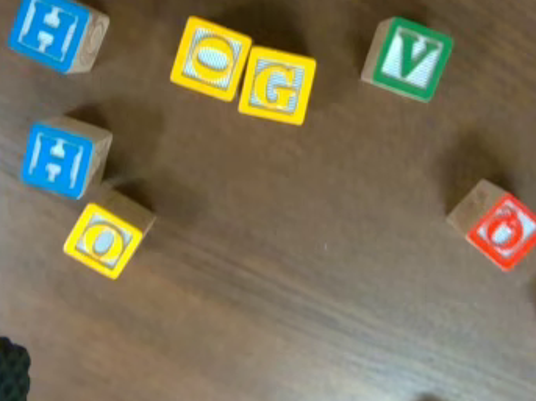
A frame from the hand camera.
1. If the yellow cube located at (211, 53) tows the green-faced cube located at (410, 49) behind it, which way is the pair heading in the image, right or left?
left
2. Taking x to grow rightward, would the offset dx = x_centre - x_object for the green-faced cube located at (410, 49) be positive or negative?
negative
